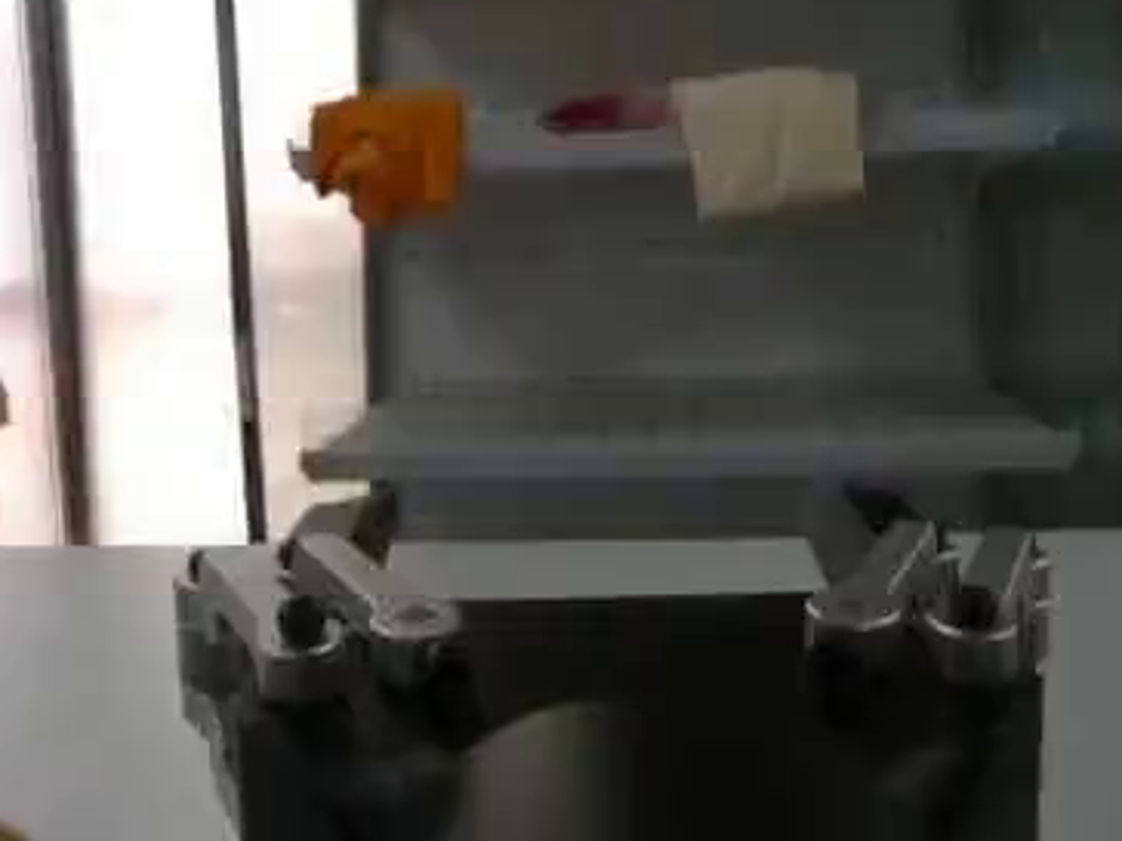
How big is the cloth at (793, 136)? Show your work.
Physical size ≈ 18.8 cm
Edge pixels: (689, 151), (857, 127)
Size in the image = sqrt((857 - 689)^2 + (151 - 127)^2) = 170 px
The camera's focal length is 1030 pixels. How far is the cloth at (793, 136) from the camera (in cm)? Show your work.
Depth = focal length * physical size / size in the image = 1030 * 18.8 / 170 = 113.9 cm
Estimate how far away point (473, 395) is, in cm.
149.3
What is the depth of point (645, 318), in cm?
154.2
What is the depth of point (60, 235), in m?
1.89
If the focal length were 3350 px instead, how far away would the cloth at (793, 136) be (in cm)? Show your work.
Depth = focal length * physical size / size in the image = 3350 * 18.8 / 170 = 370.5 cm
